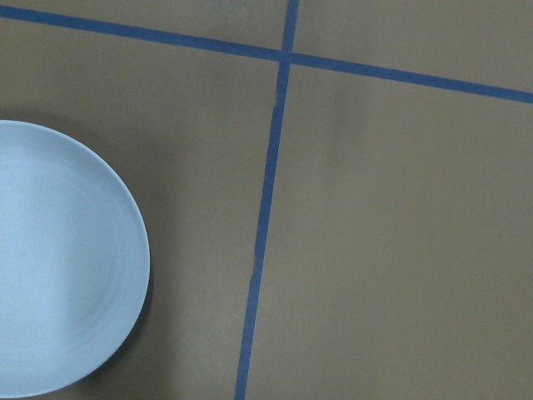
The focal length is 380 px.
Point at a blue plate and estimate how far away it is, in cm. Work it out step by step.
Pixel: (75, 253)
Edges: (74, 140), (74, 381)
Size in the image = 381 - 140 = 241 px
Real size ≈ 20.3 cm
Distance from the camera = focal length × real size / size in the image = 380 × 20.3 / 241 = 32.0 cm
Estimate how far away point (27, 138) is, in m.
0.320
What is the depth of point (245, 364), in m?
0.364
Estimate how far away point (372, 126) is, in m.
0.363
